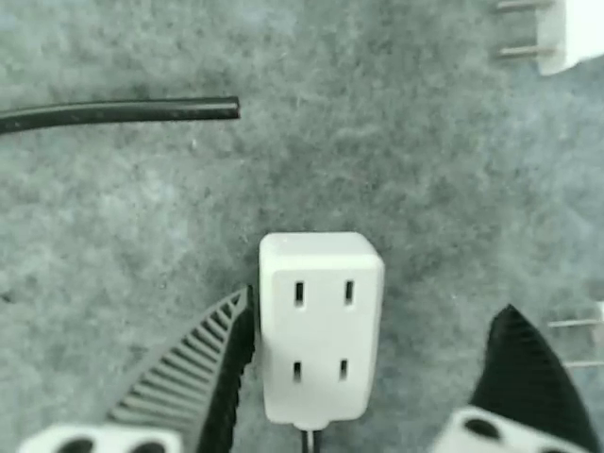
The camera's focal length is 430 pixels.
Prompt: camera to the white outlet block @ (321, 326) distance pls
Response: 10.5 centimetres

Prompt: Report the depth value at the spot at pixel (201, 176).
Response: 11.7 centimetres

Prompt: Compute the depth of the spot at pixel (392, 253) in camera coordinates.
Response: 12.8 centimetres

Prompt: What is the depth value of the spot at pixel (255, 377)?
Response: 12.8 centimetres

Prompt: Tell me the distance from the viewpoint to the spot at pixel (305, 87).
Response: 11.7 centimetres

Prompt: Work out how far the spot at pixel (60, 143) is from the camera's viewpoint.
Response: 11.0 centimetres

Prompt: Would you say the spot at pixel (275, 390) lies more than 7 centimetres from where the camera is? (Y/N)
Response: Y

